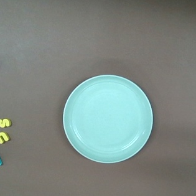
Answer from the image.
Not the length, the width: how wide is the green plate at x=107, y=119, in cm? approximately 20.1 centimetres
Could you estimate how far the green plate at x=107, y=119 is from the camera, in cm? approximately 55.5 centimetres
